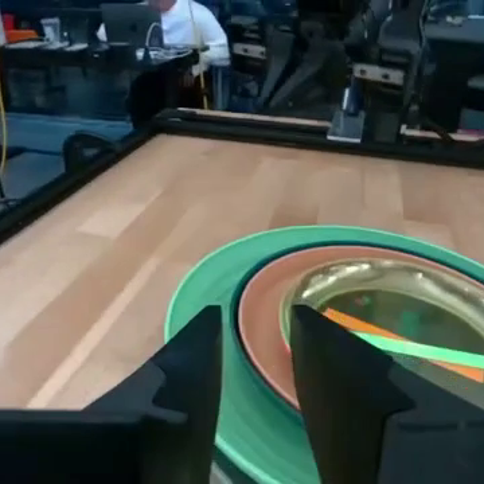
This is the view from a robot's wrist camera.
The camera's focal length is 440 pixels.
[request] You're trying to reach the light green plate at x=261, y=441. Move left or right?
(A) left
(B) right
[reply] B
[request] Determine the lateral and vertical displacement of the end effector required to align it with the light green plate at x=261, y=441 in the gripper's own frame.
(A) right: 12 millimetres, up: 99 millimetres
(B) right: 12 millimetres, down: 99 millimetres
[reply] B
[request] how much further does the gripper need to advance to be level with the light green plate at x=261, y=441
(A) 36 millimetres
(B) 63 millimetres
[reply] B
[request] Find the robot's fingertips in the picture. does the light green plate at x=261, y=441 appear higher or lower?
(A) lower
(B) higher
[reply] A
